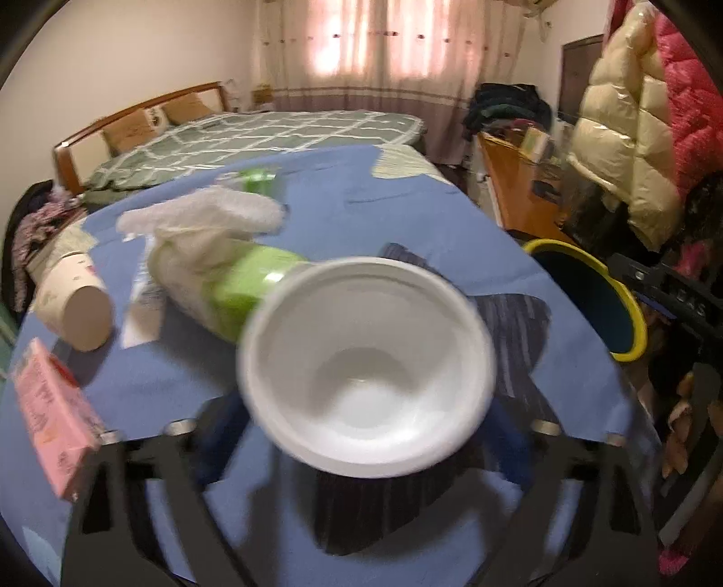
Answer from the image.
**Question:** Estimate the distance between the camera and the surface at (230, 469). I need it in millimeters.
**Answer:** 108 mm

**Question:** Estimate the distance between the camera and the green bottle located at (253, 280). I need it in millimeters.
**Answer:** 123 mm

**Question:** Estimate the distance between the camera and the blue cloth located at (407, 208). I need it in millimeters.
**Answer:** 286 mm

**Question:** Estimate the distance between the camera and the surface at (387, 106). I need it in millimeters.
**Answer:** 2424 mm

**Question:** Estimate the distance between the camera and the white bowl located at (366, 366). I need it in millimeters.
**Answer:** 122 mm

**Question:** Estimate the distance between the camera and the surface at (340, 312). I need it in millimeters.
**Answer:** 124 mm

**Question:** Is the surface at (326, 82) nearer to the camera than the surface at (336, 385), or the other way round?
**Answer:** The surface at (336, 385)

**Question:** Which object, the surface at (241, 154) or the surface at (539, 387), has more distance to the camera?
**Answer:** The surface at (241, 154)

